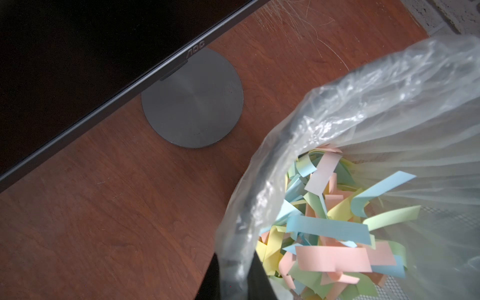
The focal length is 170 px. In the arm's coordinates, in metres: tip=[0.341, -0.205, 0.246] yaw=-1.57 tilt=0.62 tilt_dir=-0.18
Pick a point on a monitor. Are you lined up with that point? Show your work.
Monitor: pixel (85, 53)
Where the gripper would land if it went straight down: (237, 246)
Offset right in the image ≈ -0.107 m
Offset up in the image ≈ 0.120 m
Image right, in the arm's axes = (cos(yaw), sin(yaw)) = (cos(-1.57), sin(-1.57)) = (0.001, -1.000)
Image up, in the arm's axes = (-sin(yaw), cos(yaw)) = (1.000, 0.001)
Move = offset right · image right + offset up · image up = -0.107 · (0.001, -1.000) + 0.120 · (1.000, 0.001) = (0.120, 0.107) m
New position = tip + move = (0.341, -0.205) + (0.120, 0.107) = (0.461, -0.098) m
Distance to move = √(0.120² + 0.107²) = 0.161 m
Lined up (within 0.02 m)? 0.161 ≥ 0.02, so no
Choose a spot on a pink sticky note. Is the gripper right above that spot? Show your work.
Pink sticky note: pixel (317, 258)
Where the gripper would land if it went straight down: (237, 246)
Offset right in the image ≈ 0.079 m
Offset up in the image ≈ -0.033 m
Image right, in the arm's axes = (cos(yaw), sin(yaw)) = (cos(-1.57), sin(-1.57)) = (0.001, -1.000)
Image up, in the arm's axes = (-sin(yaw), cos(yaw)) = (1.000, 0.001)
Move = offset right · image right + offset up · image up = 0.079 · (0.001, -1.000) + (-0.033) · (1.000, 0.001) = (-0.033, -0.079) m
New position = tip + move = (0.341, -0.205) + (-0.033, -0.079) = (0.308, -0.284) m
Distance to move = √((-0.033)² + (-0.079)²) = 0.086 m
Lined up (within 0.02 m)? 0.086 ≥ 0.02, so no
